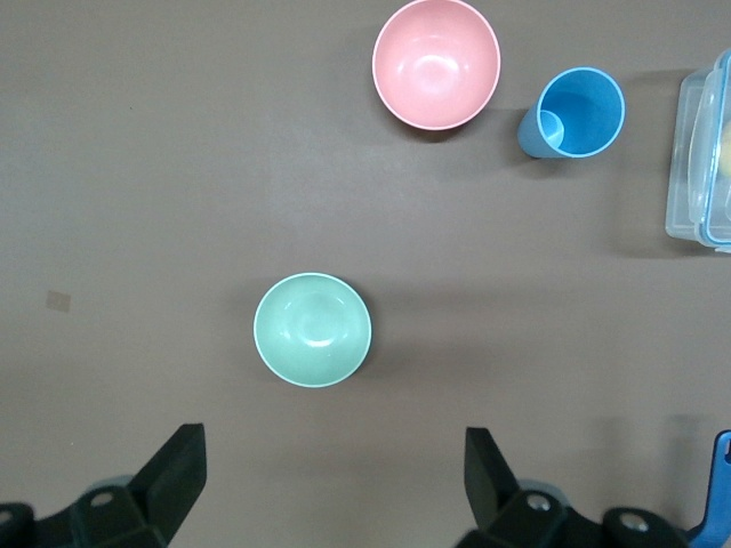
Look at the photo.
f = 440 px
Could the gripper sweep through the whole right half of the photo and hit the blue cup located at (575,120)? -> Yes.
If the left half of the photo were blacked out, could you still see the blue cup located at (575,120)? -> Yes.
